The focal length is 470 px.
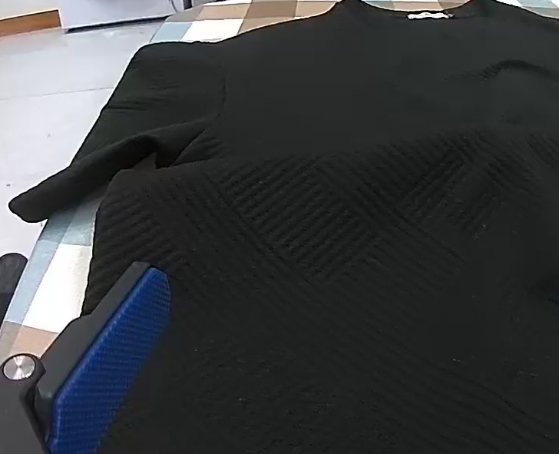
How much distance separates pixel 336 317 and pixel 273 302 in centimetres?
3.7

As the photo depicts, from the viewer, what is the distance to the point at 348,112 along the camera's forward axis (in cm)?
40.5

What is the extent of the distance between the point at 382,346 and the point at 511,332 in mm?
70

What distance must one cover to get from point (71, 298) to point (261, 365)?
0.143 meters

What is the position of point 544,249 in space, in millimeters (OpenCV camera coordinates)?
(162, 19, 262)

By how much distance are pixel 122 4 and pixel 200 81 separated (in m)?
1.942

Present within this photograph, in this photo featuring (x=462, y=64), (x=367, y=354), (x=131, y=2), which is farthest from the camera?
(x=131, y=2)

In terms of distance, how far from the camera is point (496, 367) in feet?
0.719

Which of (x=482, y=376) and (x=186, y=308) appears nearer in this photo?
(x=482, y=376)

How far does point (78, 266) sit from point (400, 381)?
0.744 feet

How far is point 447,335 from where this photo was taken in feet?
0.797

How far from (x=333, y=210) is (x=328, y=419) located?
135mm

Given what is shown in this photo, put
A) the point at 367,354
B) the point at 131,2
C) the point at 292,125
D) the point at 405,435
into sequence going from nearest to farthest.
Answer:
the point at 405,435 < the point at 367,354 < the point at 292,125 < the point at 131,2

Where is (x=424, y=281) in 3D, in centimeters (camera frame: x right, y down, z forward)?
(8.4, 3.4, 27.1)

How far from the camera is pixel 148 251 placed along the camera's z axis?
11.46 inches

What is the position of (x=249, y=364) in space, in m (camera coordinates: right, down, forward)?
(-0.018, 0.073, 0.244)

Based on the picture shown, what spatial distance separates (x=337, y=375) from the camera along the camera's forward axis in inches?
9.23

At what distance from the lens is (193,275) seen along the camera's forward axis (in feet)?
0.930

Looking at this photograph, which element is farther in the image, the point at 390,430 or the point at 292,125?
the point at 292,125

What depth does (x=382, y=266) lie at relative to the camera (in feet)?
0.922

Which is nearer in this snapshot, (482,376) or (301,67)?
(482,376)

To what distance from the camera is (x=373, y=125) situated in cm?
38.7

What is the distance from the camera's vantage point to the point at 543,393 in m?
0.202
